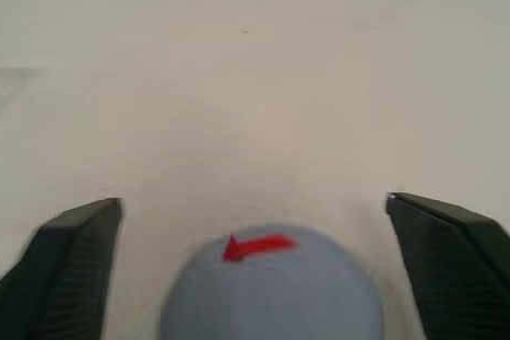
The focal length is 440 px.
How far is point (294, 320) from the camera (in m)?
0.090
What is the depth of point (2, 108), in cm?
23.1
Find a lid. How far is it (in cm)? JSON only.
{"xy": [273, 328], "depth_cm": 8.9}
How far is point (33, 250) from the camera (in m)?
0.069
